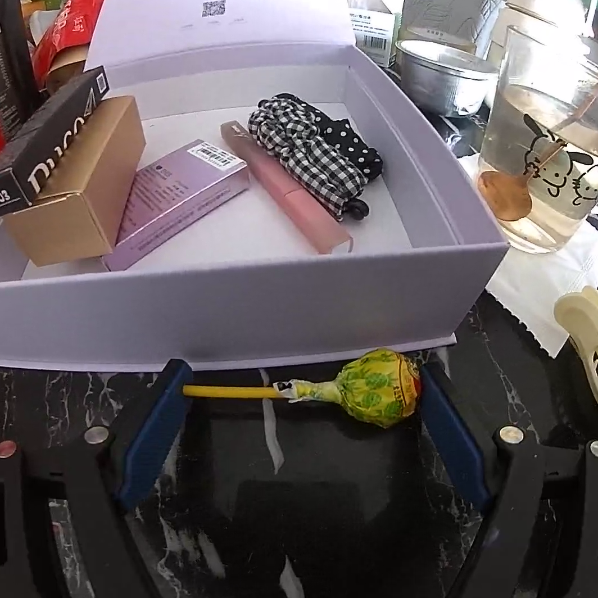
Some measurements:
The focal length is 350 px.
Given the checkered cloth at (281, 125) and the white napkin at (528, 285), return the one farther from the camera. Format: JSON Answer: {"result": "checkered cloth"}
Between the lilac box at (200, 176) and the white napkin at (528, 285), what's the distance in meters? Roughly is fine. Format: JSON Answer: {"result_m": 0.18}
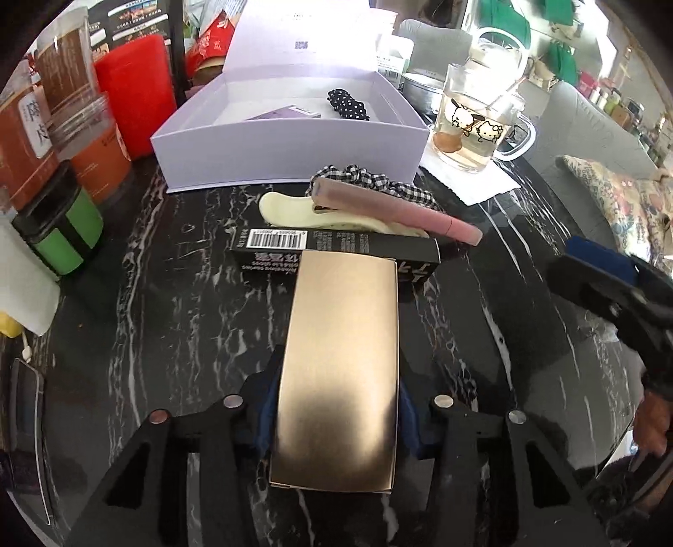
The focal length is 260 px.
Given the gold box at (340, 377) and the black carton, return the one farther from the camera. Format: JSON Answer: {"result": "black carton"}
Between the gold box at (340, 377) and the black carton at (260, 249), what's the distance in meters? Roughly is fine. Format: JSON Answer: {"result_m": 0.08}
